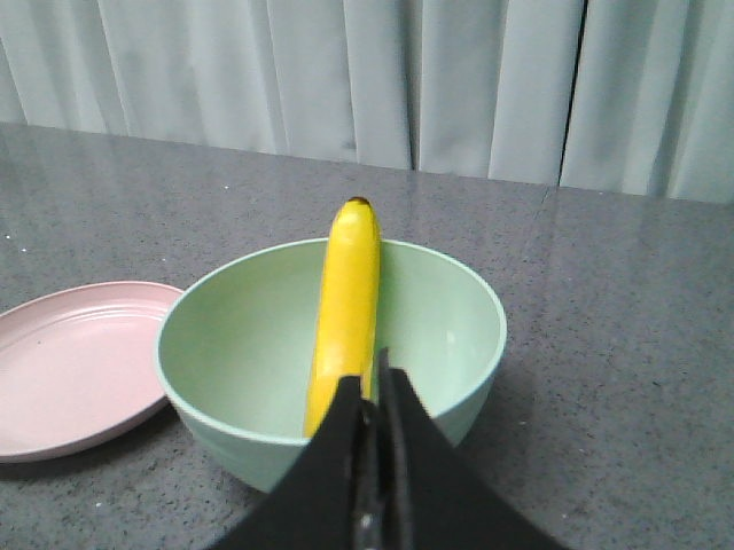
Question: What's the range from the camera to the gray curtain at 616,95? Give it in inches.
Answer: 25.9

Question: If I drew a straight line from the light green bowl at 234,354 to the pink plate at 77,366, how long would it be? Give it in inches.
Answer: 5.9

